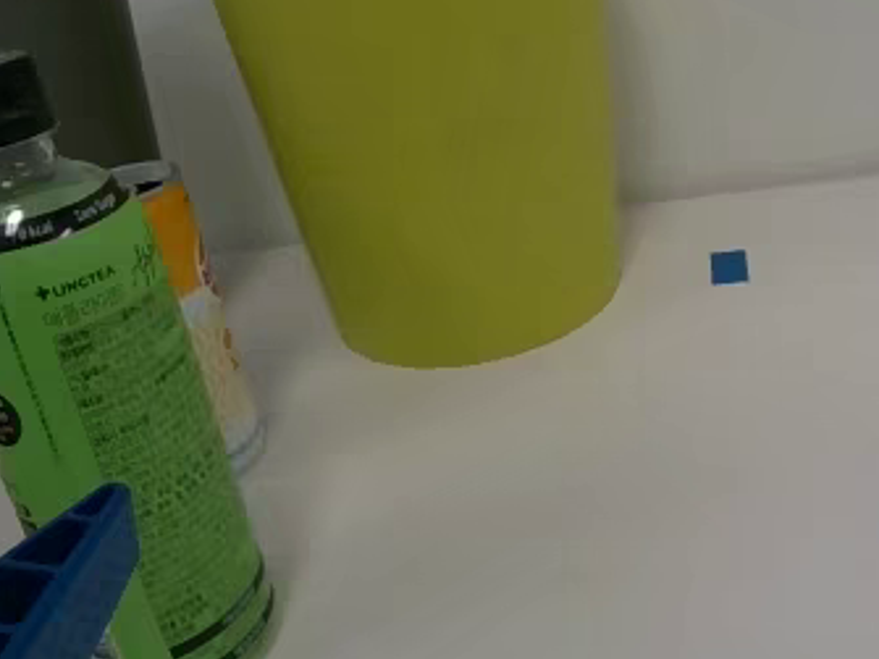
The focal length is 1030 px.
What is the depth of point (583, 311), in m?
0.52
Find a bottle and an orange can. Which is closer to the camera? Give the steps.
Bottle: pixel (59, 311), depth ~ 27.1 cm
Orange can: pixel (163, 192), depth ~ 40.5 cm
Depths: 27.1 < 40.5
Answer: bottle
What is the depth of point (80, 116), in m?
0.46
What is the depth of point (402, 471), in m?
0.43
